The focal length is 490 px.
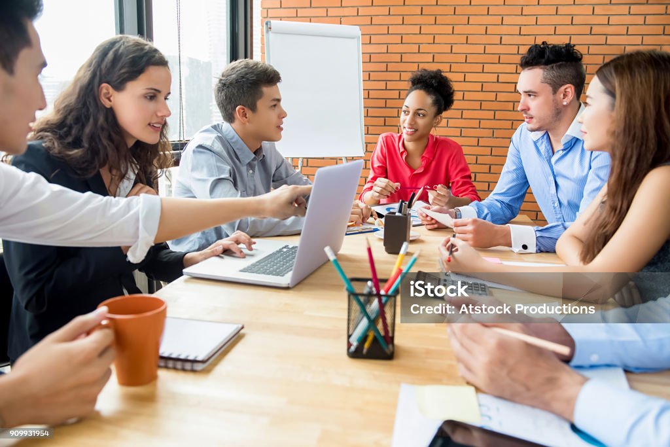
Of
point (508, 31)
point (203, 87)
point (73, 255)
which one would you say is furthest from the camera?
point (508, 31)

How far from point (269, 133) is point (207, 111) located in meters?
1.45

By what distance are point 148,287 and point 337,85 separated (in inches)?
84.8

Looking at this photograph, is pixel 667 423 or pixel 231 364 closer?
pixel 667 423

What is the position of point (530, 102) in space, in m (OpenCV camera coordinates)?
(0.98, -0.61, 2.45)

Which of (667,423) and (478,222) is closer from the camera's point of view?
(667,423)

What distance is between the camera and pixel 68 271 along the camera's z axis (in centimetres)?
124

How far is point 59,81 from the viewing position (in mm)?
2168

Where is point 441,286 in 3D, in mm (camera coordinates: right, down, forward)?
(253, 148, 1150)

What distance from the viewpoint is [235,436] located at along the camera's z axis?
0.60 meters

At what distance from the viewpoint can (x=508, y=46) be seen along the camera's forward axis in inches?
164

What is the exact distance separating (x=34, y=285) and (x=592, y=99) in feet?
5.36

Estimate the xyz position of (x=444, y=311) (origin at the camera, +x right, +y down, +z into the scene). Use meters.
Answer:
(0.23, 0.19, 1.03)

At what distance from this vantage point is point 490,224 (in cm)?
166

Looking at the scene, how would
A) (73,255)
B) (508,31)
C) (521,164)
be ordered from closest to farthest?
(73,255)
(521,164)
(508,31)

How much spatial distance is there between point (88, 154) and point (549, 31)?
12.9 ft

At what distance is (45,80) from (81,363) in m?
1.91

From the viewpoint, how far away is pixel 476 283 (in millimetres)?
1181

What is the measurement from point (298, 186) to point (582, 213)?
101 cm

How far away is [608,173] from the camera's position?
1.96 meters

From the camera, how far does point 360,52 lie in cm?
395

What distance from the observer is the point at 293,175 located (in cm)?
249
